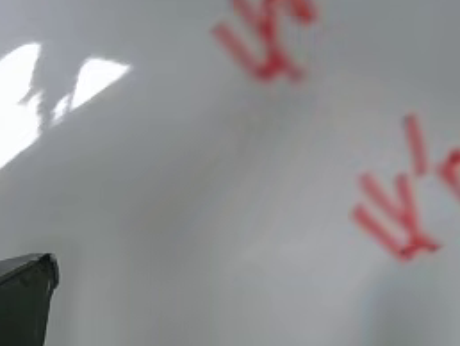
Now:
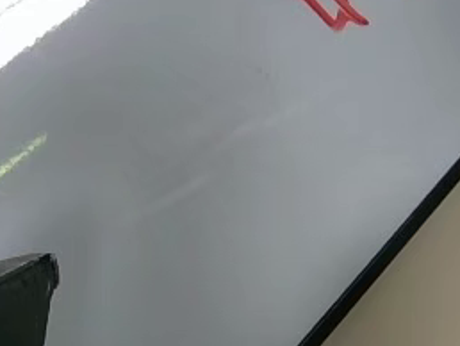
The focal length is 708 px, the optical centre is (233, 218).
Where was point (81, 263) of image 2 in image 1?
out of view
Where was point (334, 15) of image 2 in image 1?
[403, 244]
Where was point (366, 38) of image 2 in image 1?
[436, 263]
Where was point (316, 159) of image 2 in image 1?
out of view
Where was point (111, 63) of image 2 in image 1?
[173, 330]
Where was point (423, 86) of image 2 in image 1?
out of view
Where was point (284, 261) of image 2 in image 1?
out of view
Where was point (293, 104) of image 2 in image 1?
out of view
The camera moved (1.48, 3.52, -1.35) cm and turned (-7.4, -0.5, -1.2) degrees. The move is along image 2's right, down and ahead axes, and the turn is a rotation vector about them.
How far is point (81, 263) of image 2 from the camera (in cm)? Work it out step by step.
Match in image 1: out of view, so can't triangulate
Estimated depth: about 13.9 cm
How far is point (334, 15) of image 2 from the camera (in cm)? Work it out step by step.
Match in image 1: (403, 244)
Lens distortion: small
Corrected for the turn = (403, 244) rotated by (7.4, 0.5, 1.2) degrees = (411, 156)
Disparity in y = 156 - 15 = 141 px
Pixels from centre = 156 - 218 = -62 px
Depth = (focal length * move down - pixels from centre * move ahead) / disparity = (708 * 3.52 - (-62) * (-1.35)) / 141 = (2492.16 - 83.7) / 141 = 2408.46 / 141 = 17.1 cm
